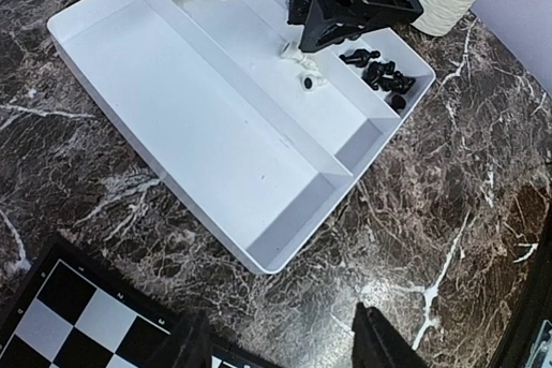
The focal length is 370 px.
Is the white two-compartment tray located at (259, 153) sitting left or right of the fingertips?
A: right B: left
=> B: left
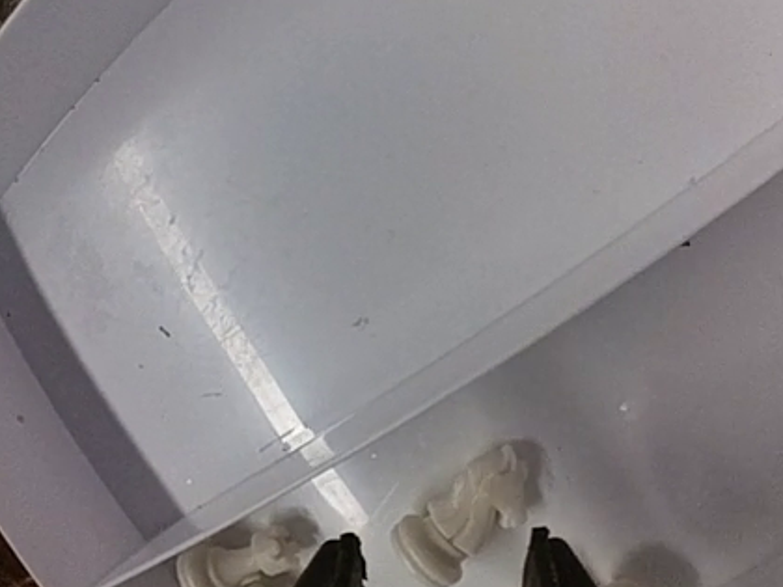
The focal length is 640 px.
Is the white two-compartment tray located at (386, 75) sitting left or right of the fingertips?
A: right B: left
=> B: left
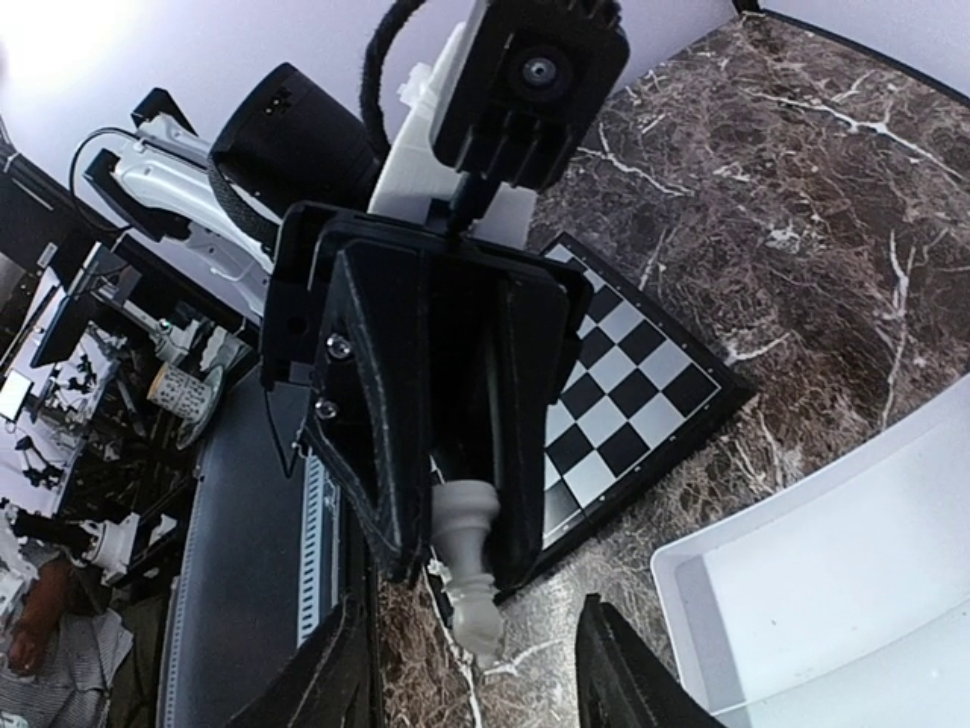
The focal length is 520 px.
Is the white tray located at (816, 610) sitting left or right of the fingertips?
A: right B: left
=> A: right
